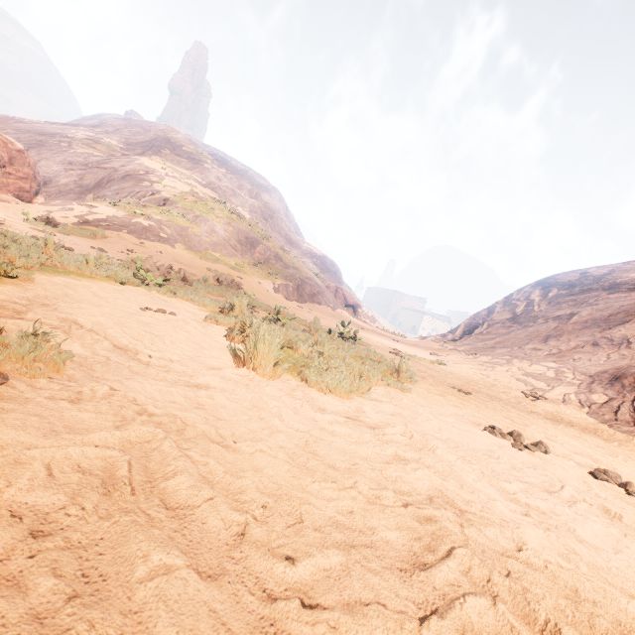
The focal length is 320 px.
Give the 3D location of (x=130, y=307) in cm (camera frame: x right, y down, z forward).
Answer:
(-224, -12, 380)

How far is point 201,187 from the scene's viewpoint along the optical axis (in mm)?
44031

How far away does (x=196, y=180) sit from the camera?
44875 mm

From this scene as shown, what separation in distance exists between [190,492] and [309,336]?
4843 mm

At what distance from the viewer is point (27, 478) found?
94 centimetres

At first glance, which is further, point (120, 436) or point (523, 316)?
point (523, 316)

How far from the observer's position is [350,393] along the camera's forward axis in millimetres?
3059

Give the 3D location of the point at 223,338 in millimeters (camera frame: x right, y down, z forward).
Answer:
(-1136, 259, 3848)

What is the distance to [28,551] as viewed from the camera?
775 millimetres

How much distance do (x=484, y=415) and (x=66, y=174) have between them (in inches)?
1628

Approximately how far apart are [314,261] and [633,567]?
181ft

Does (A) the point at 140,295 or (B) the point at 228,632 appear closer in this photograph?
(B) the point at 228,632

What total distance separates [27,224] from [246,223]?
827 inches

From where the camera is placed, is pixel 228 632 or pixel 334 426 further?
pixel 334 426

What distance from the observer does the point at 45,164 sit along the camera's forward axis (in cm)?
3194

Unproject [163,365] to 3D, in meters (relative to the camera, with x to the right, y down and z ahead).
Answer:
(-1.11, 0.35, 2.29)

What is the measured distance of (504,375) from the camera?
1039 cm

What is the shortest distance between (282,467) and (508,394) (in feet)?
29.0

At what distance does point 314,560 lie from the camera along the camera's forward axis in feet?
3.29

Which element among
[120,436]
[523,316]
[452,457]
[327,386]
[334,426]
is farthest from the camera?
[523,316]

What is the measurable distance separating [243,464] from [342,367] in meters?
2.86

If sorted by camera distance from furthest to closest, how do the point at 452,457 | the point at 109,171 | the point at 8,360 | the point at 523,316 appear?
1. the point at 109,171
2. the point at 523,316
3. the point at 452,457
4. the point at 8,360

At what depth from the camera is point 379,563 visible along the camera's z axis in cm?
112
